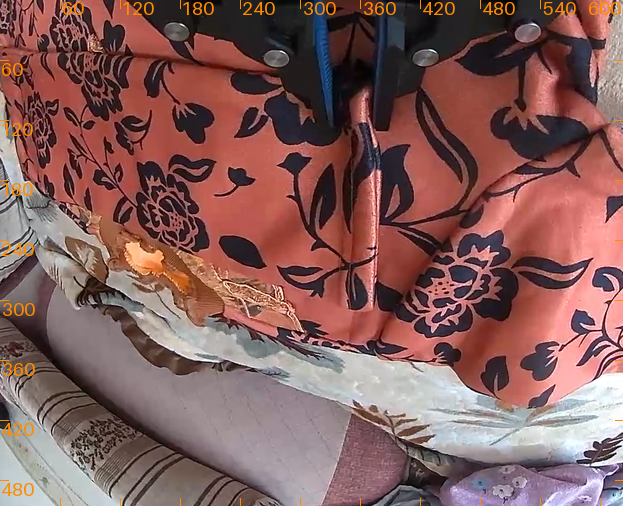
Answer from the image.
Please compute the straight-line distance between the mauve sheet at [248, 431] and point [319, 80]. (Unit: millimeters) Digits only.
448
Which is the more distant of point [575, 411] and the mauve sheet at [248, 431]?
mauve sheet at [248, 431]
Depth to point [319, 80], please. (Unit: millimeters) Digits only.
82
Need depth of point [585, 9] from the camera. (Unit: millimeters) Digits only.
46
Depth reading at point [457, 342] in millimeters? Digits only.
171
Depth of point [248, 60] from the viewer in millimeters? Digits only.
107
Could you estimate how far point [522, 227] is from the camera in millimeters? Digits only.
104
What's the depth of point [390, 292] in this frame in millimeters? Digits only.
168
